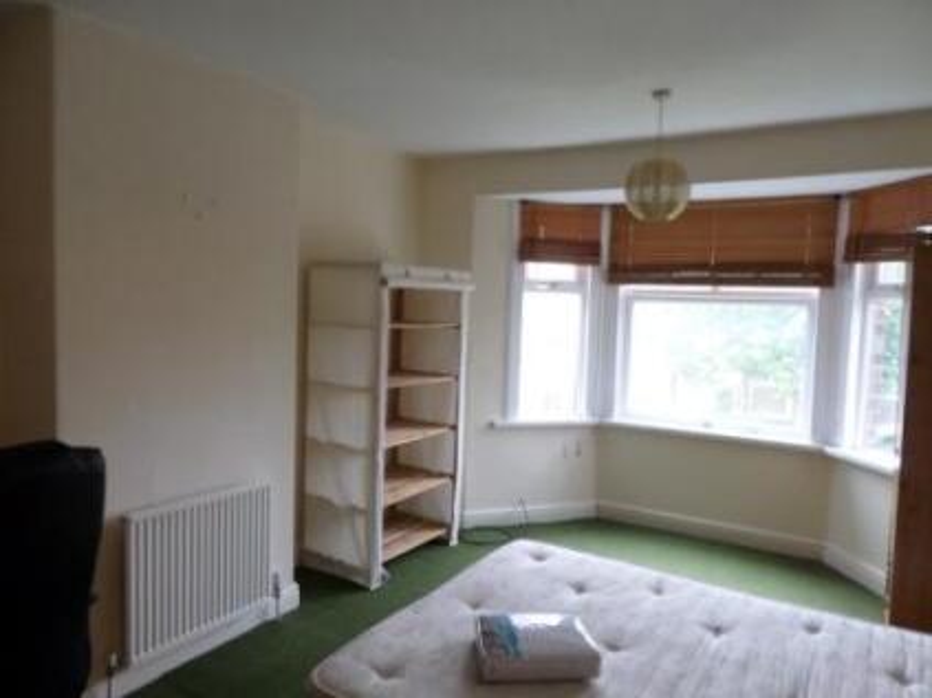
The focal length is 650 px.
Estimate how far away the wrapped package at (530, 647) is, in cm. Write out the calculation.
Endpoints: (474, 648), (600, 648)
True span: about 40.3 cm
Span in the image = 600 - 474 = 126 px
Distance = focal length * true span / span in the image = 650 * 40.3 / 126 = 207.9 cm
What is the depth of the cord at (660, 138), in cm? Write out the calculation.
Endpoints: (661, 88), (661, 156)
True span: about 30.3 cm
Span in the image = 156 - 88 = 68 px
Distance = focal length * true span / span in the image = 650 * 30.3 / 68 = 289.6 cm
